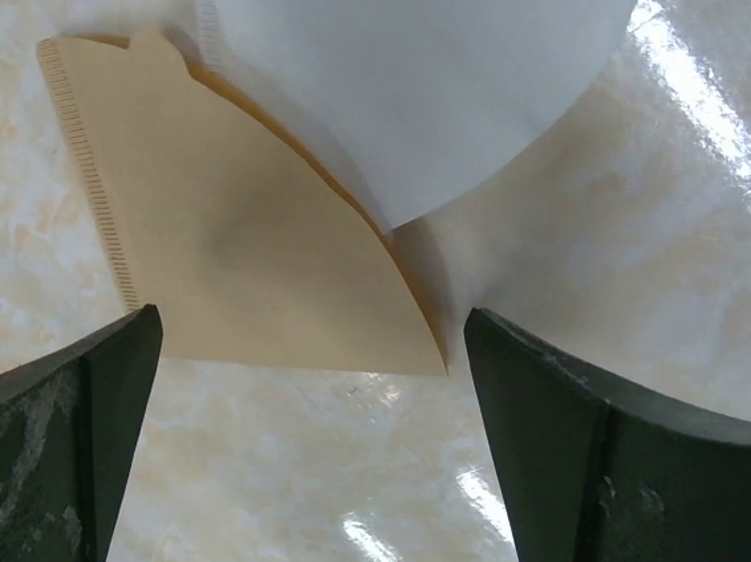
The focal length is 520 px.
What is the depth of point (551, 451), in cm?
9.6
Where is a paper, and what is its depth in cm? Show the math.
Location: (224, 229)
Opposite edges: (60, 38), (335, 369)
Apparent size = sqrt((335 - 60)^2 + (369 - 38)^2) = 430 px
Actual size ≈ 13.1 cm
Depth = focal length * actual size / apparent size = 520 * 13.1 / 430 = 15.8 cm
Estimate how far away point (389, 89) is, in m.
0.131
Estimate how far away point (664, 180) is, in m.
0.122
